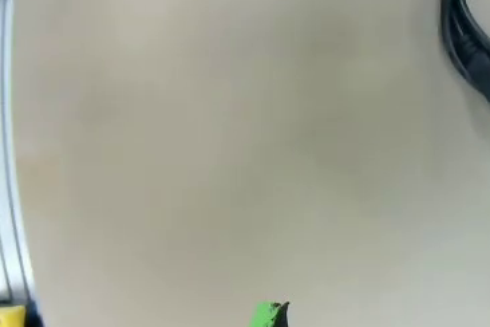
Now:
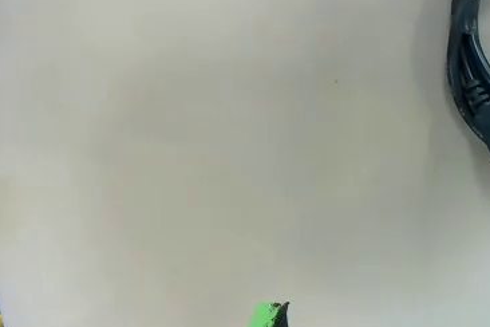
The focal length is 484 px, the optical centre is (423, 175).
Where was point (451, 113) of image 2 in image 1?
[447, 68]
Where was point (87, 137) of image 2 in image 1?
[123, 109]
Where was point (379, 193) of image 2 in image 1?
[390, 138]
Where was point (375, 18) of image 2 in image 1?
out of view
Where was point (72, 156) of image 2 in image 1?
[109, 128]
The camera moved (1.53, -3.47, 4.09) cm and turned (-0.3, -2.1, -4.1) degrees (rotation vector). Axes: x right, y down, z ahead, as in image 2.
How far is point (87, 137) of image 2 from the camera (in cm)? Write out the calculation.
Match in image 1: (123, 109)
Lens distortion: too large to triangulate
Depth ~ 23.2 cm
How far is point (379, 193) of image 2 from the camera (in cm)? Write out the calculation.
Match in image 1: (390, 138)
Lens distortion: small
With the camera's turn undone = (390, 138) rotated by (0.3, 2.1, 4.1) degrees = (411, 134)
Parallax in y = 134 - 193 = -59 px
Pixels from centre = 134 - 175 = -41 px
Depth = (focal length * move down - pixels from centre * move ahead) / parallax = (484 * (-3.47) - (-41) * 4.09) / (-59) = (-1679.48 - (-167.69)) / (-59) = -1511.79 / (-59) = 25.6 cm
